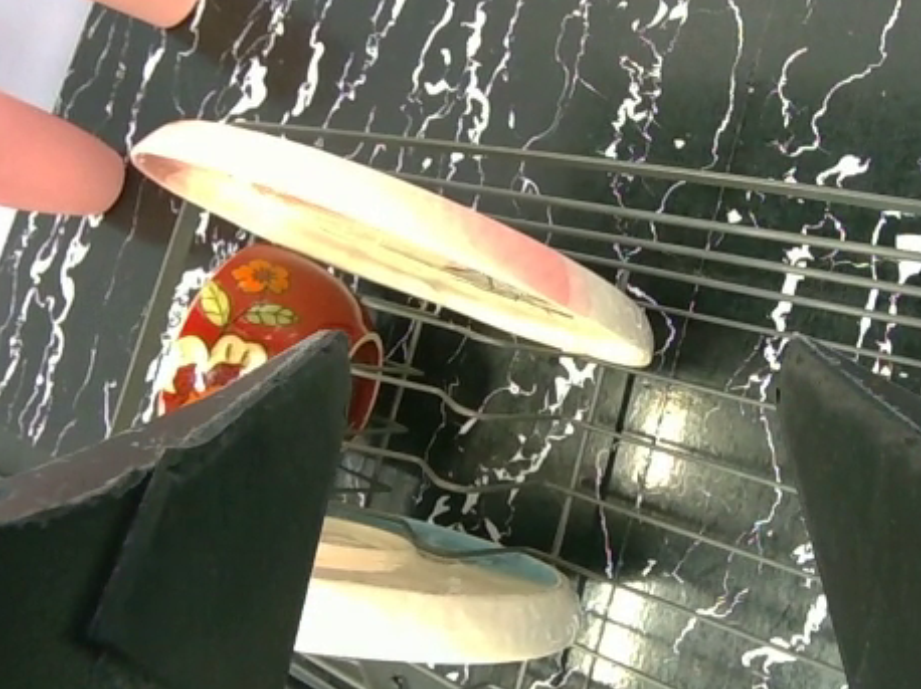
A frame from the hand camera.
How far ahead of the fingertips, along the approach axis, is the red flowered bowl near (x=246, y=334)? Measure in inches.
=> 4 in.
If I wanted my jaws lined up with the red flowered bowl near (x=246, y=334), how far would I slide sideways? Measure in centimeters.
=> Left by 13 cm.
